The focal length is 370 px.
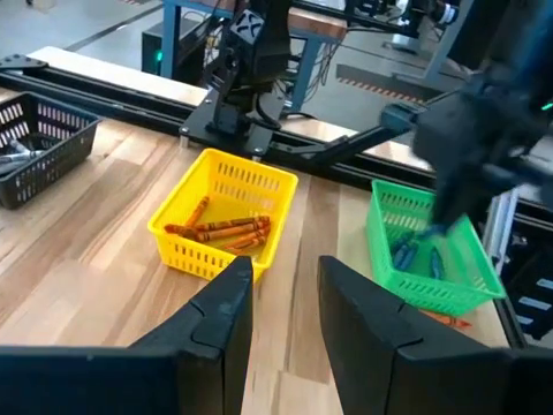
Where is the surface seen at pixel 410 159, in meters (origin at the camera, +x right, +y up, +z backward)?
(0.230, 0.082, -0.656)

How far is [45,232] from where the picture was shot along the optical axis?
35.7cm

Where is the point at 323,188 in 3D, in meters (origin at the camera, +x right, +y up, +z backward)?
(0.065, 0.027, -0.532)

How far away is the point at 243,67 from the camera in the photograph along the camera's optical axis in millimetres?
464

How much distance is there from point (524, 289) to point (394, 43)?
4591 mm

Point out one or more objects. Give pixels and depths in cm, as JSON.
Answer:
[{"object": "green tray", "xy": [425, 248], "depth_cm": 47.5}]

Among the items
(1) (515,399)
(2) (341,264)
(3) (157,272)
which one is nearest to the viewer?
(1) (515,399)

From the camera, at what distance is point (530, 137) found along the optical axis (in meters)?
0.271

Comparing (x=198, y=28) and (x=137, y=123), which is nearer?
(x=137, y=123)

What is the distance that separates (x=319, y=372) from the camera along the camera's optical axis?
31.5 cm

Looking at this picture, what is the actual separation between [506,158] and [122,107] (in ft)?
1.621

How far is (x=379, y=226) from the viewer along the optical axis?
408 mm

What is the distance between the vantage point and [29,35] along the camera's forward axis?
2.881 meters

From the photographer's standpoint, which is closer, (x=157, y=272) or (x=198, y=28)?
(x=157, y=272)

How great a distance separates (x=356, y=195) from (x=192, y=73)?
1710 millimetres

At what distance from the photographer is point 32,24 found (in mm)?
3058

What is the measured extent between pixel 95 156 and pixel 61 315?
0.779 feet

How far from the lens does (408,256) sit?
0.453 m
